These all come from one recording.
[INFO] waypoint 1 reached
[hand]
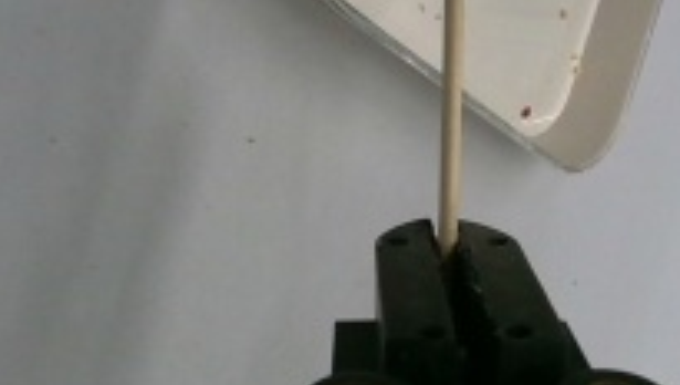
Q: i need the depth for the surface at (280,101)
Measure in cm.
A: 14.9
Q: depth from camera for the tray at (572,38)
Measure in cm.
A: 22.0
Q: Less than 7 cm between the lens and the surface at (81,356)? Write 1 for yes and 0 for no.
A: 0
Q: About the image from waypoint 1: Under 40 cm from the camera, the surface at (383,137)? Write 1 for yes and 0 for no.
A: 1
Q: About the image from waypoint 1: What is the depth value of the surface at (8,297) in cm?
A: 11.7
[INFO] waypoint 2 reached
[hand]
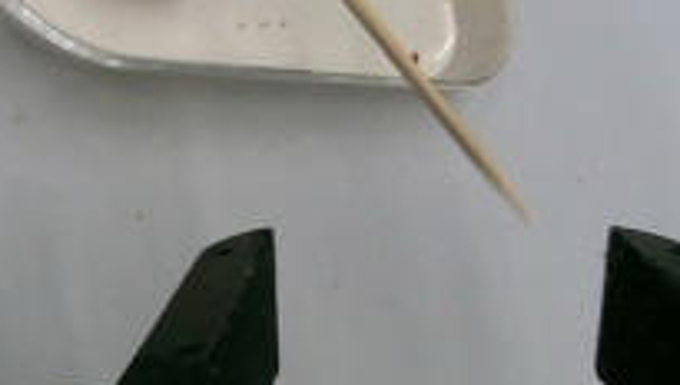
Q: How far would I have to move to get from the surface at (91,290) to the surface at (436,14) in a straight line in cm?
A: 13.3
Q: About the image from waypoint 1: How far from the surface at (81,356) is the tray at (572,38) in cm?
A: 16.7
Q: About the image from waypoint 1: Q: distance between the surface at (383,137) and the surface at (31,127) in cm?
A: 8.2
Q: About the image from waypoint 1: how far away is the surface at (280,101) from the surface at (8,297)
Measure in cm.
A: 6.3
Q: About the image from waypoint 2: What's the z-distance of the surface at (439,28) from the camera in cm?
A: 22.1
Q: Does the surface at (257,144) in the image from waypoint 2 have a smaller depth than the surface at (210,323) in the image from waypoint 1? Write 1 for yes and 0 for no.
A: 0
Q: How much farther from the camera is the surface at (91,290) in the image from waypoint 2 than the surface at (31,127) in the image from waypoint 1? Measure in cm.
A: 2.9
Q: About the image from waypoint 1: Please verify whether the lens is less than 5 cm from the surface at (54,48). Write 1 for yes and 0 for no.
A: 0
